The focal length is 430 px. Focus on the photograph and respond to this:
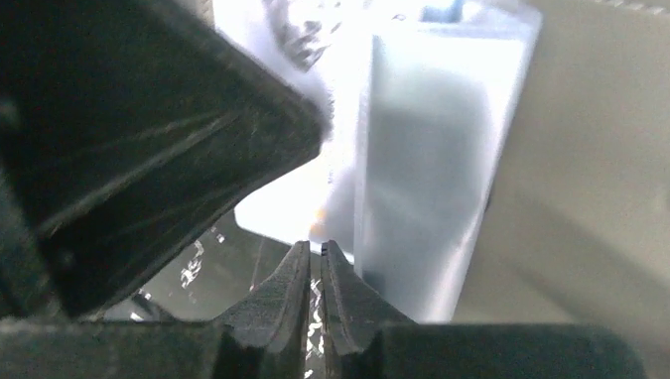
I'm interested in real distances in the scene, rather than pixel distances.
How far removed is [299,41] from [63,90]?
6.5cm

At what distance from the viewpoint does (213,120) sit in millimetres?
90

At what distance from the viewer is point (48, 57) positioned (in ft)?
0.206

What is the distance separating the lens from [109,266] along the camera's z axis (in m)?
0.082

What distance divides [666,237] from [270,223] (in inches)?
4.81

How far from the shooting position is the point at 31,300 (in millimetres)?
65

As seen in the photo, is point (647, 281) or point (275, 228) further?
point (275, 228)

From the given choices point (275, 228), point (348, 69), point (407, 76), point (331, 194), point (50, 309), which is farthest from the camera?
point (275, 228)

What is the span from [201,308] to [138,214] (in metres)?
0.186

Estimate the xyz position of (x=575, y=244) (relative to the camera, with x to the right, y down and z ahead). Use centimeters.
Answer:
(7.0, 1.6, 12.6)

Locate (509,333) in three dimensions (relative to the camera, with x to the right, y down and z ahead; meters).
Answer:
(0.014, 0.011, 0.034)

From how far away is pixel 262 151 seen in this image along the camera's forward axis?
4.24 inches

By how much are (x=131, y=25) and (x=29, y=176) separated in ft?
0.097

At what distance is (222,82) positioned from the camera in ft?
0.290

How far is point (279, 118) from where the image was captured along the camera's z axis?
10.6 cm

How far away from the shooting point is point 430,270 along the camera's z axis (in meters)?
0.119

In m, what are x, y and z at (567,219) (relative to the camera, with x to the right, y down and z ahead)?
(0.066, 0.009, 0.124)

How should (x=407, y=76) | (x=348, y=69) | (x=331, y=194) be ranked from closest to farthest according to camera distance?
1. (x=407, y=76)
2. (x=348, y=69)
3. (x=331, y=194)

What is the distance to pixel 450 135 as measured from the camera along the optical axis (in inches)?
3.73

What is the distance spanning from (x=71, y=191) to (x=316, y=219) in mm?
92

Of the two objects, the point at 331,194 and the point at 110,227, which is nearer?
the point at 110,227

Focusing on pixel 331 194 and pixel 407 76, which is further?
pixel 331 194

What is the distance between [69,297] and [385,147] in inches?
2.77
